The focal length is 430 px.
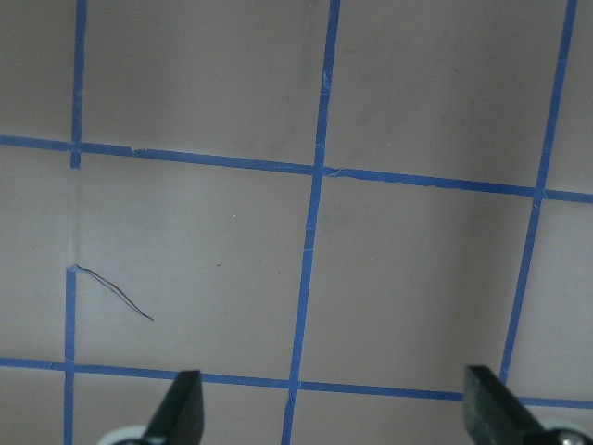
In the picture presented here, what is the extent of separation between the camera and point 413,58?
43.2 centimetres

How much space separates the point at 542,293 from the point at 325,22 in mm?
375

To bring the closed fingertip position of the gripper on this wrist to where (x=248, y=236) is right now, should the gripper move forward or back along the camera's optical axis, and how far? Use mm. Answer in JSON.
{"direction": "forward", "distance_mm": 295}

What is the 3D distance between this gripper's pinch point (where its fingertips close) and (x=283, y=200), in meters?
0.303

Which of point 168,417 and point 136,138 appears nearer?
point 168,417

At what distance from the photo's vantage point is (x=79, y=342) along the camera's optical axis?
0.465 m

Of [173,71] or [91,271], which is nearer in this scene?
[173,71]

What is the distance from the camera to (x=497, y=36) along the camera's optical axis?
1.418ft

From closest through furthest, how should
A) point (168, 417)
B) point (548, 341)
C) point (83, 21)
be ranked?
point (168, 417), point (83, 21), point (548, 341)

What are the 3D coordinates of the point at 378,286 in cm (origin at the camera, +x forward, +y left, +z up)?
(47.0, -8.4, -7.3)

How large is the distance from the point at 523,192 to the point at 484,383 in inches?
15.12

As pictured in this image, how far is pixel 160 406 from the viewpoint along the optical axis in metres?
0.122

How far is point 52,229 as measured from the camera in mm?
444

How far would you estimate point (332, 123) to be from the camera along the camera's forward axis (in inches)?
17.31

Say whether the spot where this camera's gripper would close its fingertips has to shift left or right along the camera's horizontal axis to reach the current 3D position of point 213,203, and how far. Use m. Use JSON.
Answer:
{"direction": "left", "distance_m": 0.103}

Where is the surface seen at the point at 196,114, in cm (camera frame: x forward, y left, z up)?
(43.2, 10.6, 10.6)

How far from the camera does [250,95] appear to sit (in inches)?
16.99

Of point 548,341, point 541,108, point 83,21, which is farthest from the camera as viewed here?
point 548,341

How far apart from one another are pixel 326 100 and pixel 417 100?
0.307 feet

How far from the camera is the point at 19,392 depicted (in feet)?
1.544

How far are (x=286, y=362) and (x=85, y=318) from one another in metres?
0.223

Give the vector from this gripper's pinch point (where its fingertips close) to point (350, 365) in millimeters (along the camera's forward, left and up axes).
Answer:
(323, -44, -105)

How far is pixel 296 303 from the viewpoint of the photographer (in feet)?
1.538

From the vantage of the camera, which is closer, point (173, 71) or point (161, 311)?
point (173, 71)

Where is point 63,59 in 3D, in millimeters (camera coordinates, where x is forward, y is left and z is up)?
(418, 234, 157)

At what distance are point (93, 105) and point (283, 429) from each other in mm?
408

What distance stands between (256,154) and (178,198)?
0.093 metres
